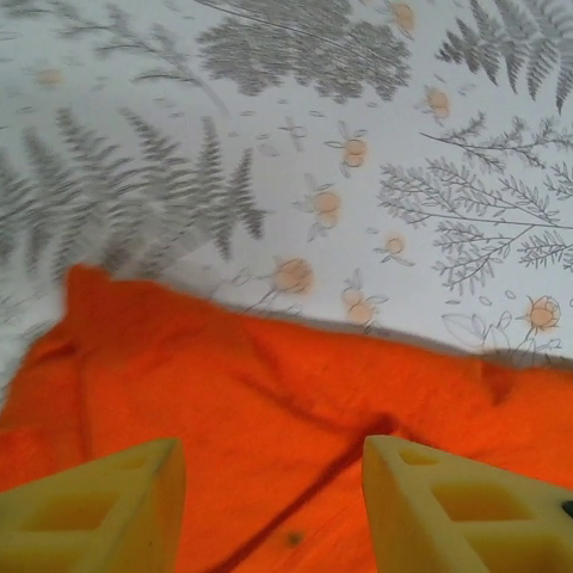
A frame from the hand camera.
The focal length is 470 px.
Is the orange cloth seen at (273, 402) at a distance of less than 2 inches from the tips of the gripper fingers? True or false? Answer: False.
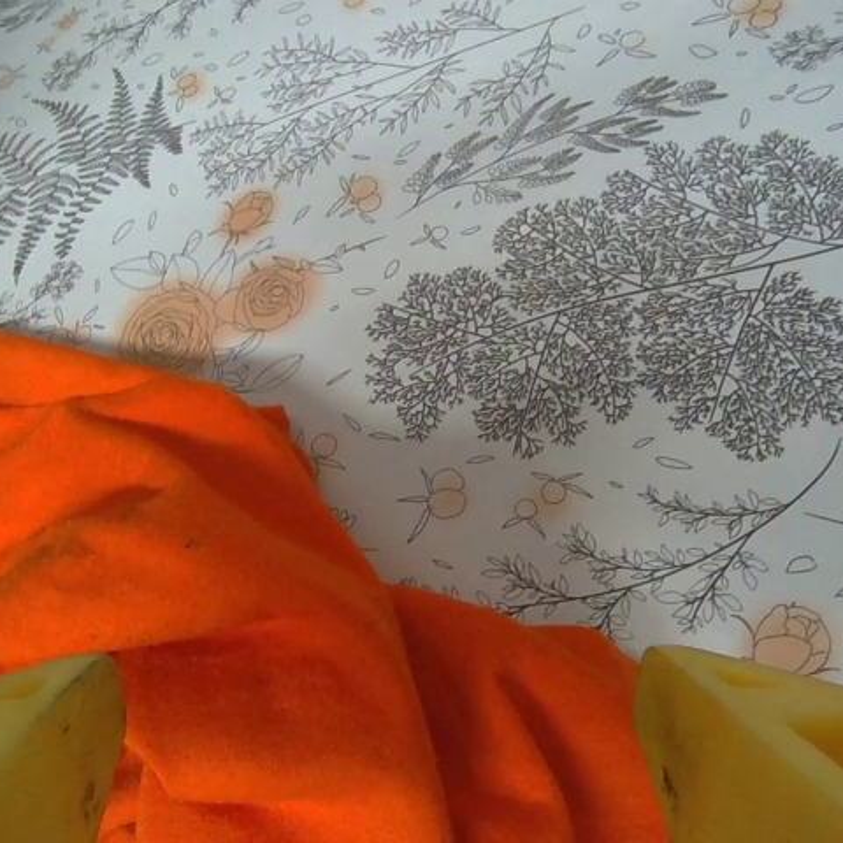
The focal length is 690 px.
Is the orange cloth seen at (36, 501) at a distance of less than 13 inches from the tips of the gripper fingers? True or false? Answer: True.
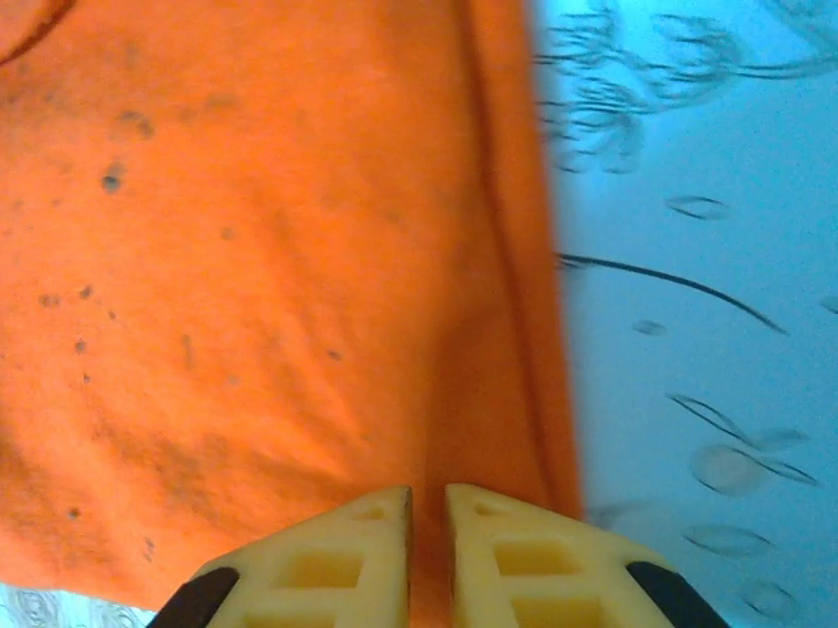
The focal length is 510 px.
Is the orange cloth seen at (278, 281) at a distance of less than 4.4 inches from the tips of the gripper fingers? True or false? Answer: True.
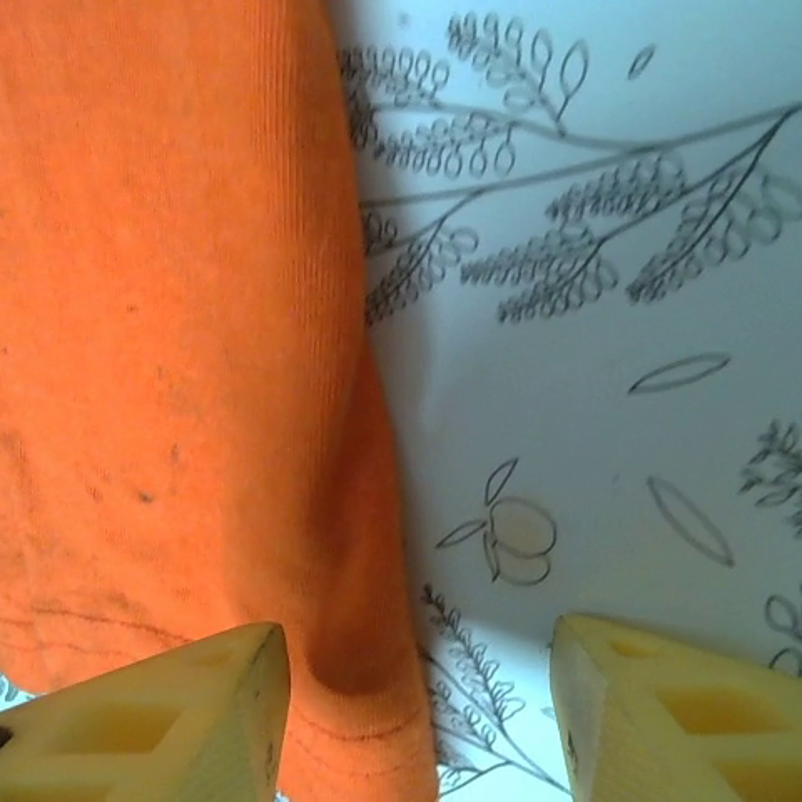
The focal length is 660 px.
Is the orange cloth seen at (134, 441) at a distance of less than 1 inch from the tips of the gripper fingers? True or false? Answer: False.
